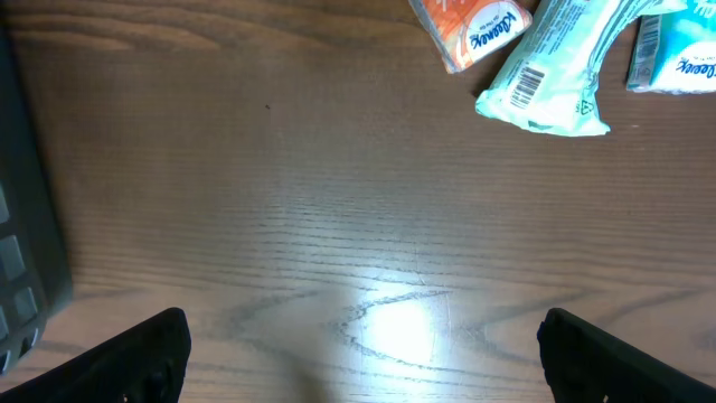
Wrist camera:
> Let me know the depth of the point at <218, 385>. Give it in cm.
31.5
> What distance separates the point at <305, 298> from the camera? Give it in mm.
292
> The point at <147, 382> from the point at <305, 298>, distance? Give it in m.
0.211
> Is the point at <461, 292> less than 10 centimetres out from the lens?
No.
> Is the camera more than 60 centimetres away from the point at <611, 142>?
No.
